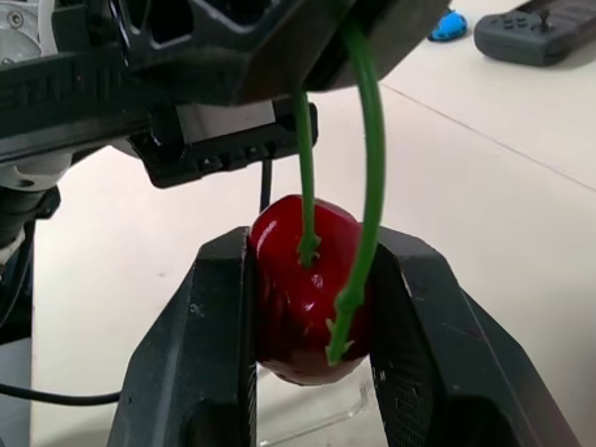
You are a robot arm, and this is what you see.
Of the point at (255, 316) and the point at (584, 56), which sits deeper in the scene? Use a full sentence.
Comparing the point at (584, 56) and the point at (255, 316), the more distant object is the point at (584, 56).
